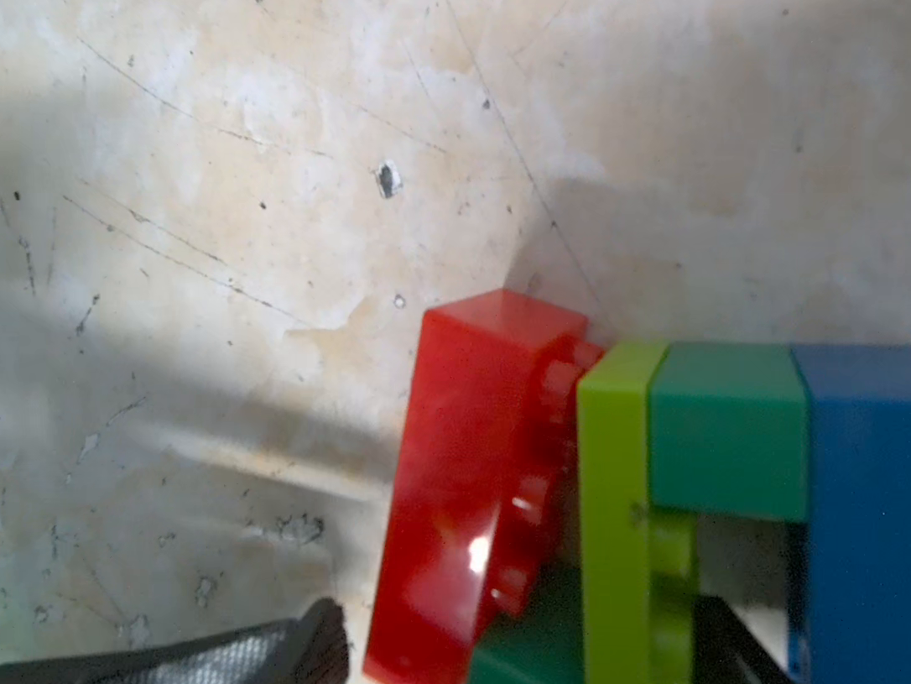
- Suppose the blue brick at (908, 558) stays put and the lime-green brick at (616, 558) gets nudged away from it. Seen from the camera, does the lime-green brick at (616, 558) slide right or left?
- left
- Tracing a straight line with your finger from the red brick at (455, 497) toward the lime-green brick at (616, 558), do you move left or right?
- right
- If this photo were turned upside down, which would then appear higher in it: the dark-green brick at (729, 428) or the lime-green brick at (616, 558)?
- the lime-green brick
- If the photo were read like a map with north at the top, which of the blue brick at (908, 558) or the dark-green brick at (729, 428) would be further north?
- the dark-green brick
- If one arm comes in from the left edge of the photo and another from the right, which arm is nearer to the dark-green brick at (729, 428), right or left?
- right
